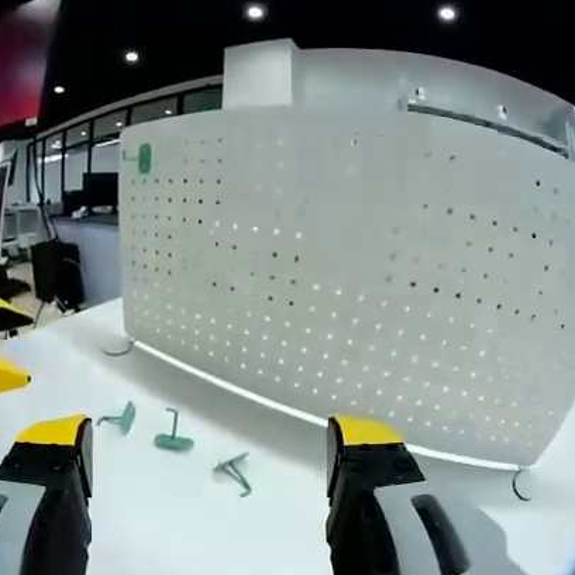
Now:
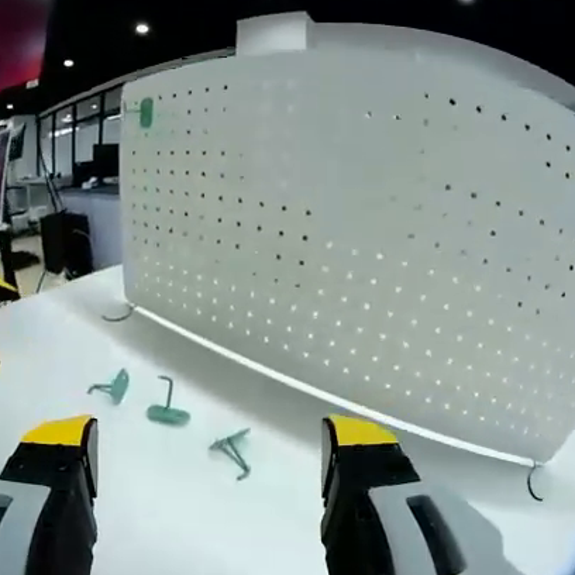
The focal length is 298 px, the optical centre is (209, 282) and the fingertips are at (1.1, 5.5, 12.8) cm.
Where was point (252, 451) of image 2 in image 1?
[252, 471]
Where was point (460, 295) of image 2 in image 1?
[435, 326]
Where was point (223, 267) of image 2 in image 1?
[219, 306]
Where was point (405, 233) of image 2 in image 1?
[385, 272]
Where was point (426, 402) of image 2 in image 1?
[408, 421]
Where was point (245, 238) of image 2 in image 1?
[239, 280]
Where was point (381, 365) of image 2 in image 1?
[365, 391]
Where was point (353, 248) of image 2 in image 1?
[338, 289]
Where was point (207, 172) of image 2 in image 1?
[203, 217]
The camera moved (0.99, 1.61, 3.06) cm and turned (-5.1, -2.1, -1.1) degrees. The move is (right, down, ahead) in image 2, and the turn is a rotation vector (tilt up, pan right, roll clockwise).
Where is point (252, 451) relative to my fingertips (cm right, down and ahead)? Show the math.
In image 1: (252, 471)
Lens distortion: too large to triangulate
Depth by eye ~ 25.0 cm
Right of the camera ~ 4.1 cm
Down from the camera ~ 16.1 cm
Offset = (right, down, depth) - fingertips = (4.1, 16.1, 25.0) - (1.1, 5.5, 12.8) = (3.0, 10.6, 12.2) cm
Is that point where the fingertips would close? no
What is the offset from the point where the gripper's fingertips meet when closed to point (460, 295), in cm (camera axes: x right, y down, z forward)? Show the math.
In image 1: (435, 326)
Lens distortion: too large to triangulate
Depth by eye ~ 19.4 cm
Right of the camera ~ 22.2 cm
Down from the camera ~ 1.1 cm
Offset = (right, down, depth) - fingertips = (22.2, 1.1, 19.4) - (1.1, 5.5, 12.8) = (21.1, -4.4, 6.6) cm
Is that point where the fingertips would close? no
